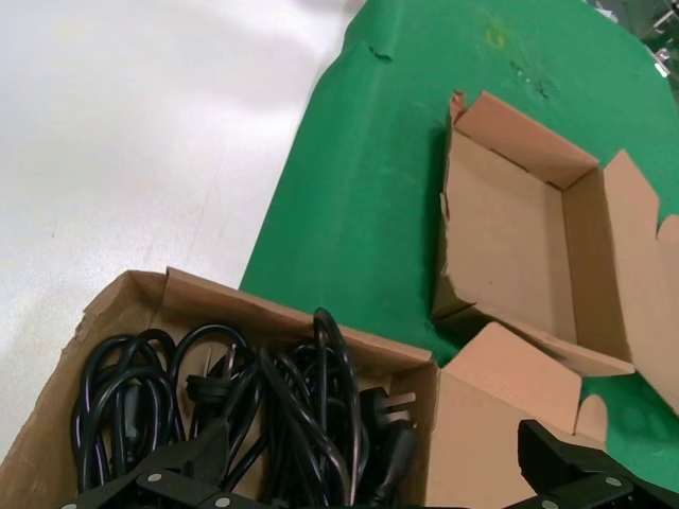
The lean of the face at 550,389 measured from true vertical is 61 deg.
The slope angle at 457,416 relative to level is 14 deg.
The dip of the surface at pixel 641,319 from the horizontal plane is 14 deg.
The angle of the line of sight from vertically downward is 34 deg.
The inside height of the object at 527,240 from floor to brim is 52 mm.
